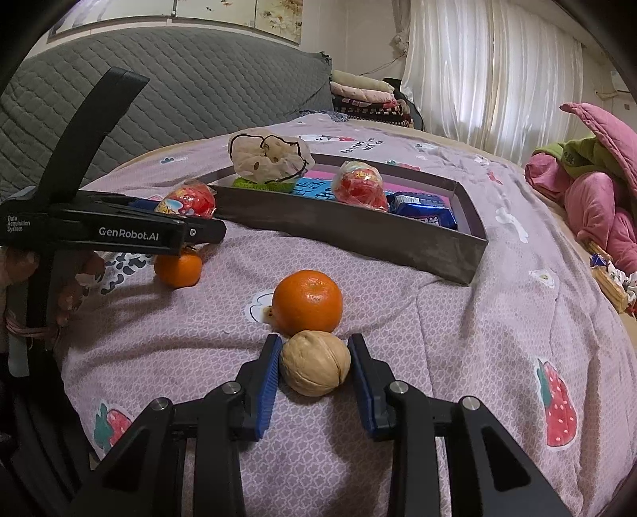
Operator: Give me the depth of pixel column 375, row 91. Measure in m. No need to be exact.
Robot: 1.45 m.
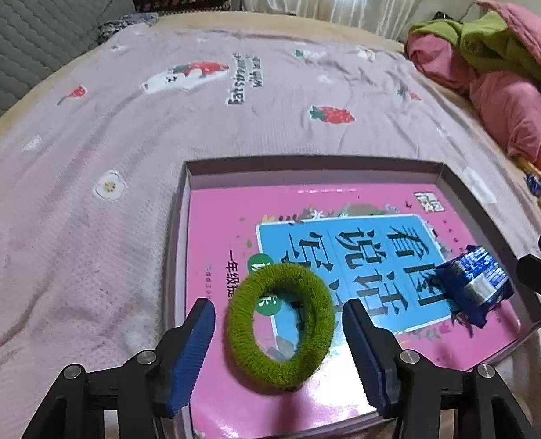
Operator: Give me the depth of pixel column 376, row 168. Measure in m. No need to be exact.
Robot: 0.28 m.
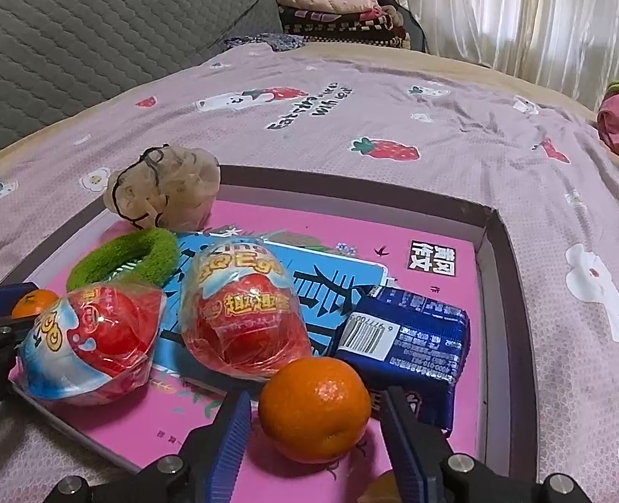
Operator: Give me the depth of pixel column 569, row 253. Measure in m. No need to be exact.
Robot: 0.24 m.
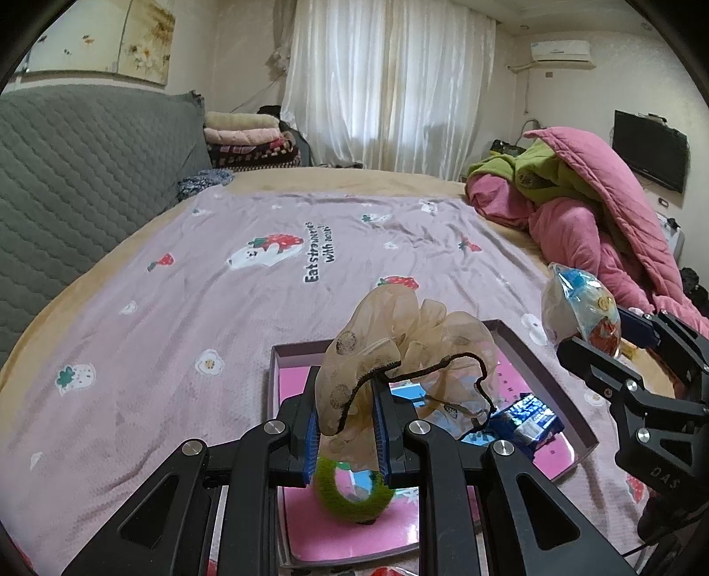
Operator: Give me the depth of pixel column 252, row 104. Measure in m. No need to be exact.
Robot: 1.94 m.
